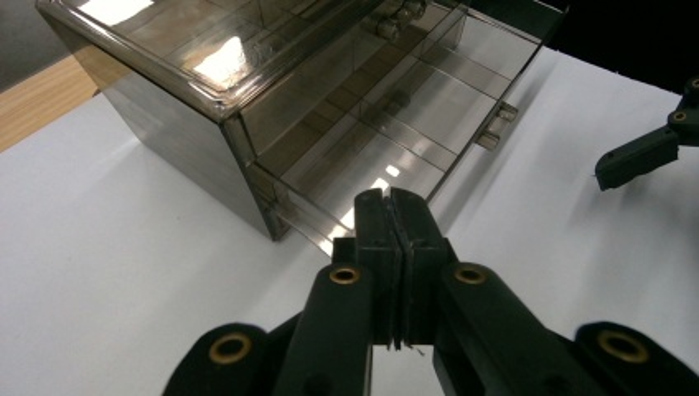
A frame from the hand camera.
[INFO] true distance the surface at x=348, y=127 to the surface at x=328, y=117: 29 millimeters.
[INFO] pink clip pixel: Not in view.
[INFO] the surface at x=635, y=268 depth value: 206 millimeters.
